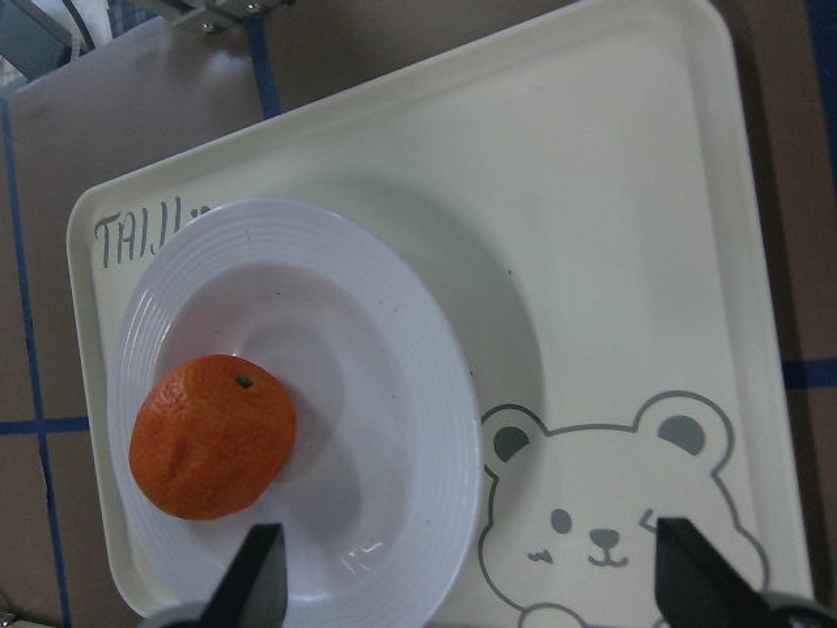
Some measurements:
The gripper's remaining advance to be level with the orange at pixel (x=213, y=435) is 10.6 centimetres.
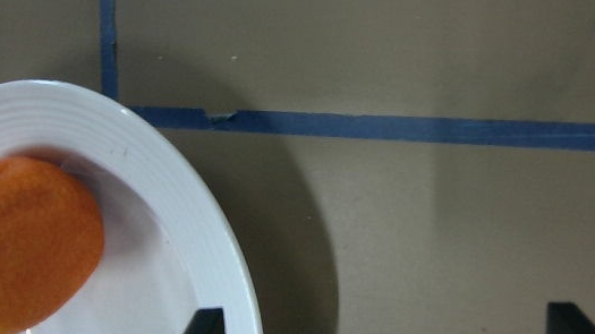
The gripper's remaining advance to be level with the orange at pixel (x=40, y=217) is 6.0 centimetres.
